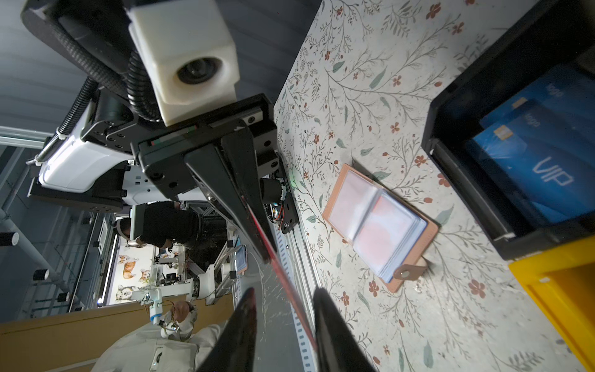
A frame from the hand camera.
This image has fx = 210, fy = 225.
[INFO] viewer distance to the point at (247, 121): 6.3 inches
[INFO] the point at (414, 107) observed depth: 10.7 inches
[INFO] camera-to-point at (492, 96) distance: 6.9 inches
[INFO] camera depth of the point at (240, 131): 5.6 inches
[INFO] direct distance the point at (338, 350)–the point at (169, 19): 4.5 inches
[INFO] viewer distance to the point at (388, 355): 10.7 inches
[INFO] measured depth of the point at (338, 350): 2.4 inches
